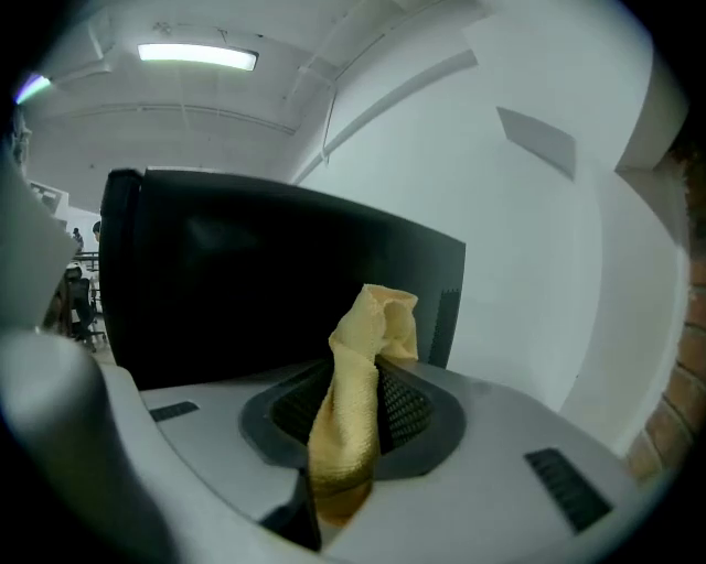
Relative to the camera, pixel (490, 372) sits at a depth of 353 mm.
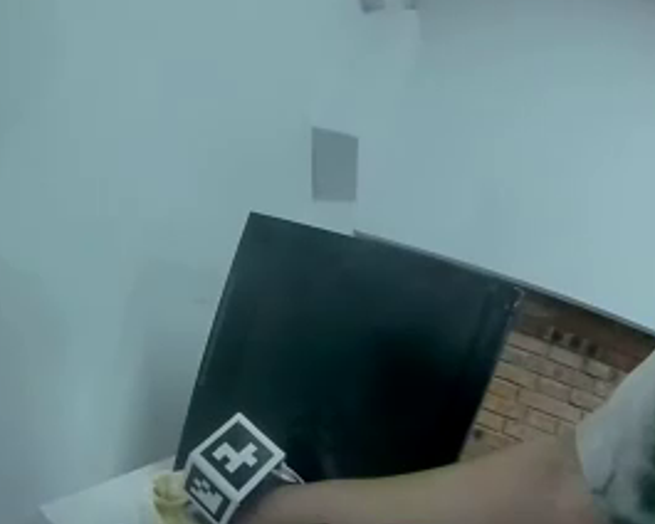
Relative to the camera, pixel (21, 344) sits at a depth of 450 mm.
